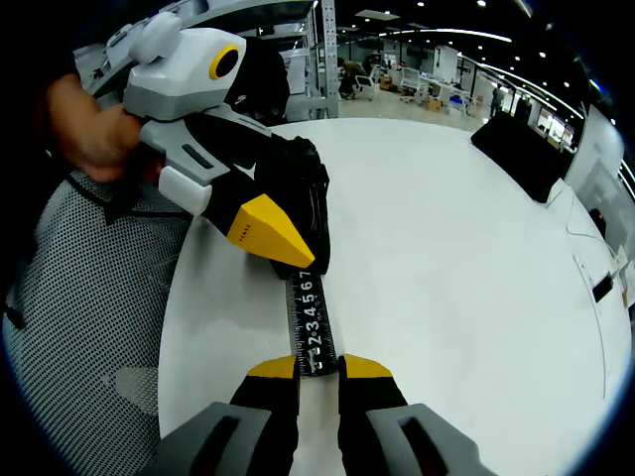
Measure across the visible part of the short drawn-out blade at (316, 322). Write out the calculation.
Actual size ≈ 2.1 cm
Opposite edges: (293, 326), (329, 320)
Apparent size = √((329 − 293)² + (326 − 320)²) = 36 px
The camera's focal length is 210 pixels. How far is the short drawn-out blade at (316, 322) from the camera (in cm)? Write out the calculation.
Depth = focal length × actual size / apparent size = 210 × 2.1 / 36 = 12.2 cm
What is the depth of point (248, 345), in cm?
13.4
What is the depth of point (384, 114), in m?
2.35
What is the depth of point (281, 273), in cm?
16.1
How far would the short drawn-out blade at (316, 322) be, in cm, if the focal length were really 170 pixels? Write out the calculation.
Depth = focal length × actual size / apparent size = 170 × 2.1 / 36 = 9.9 cm
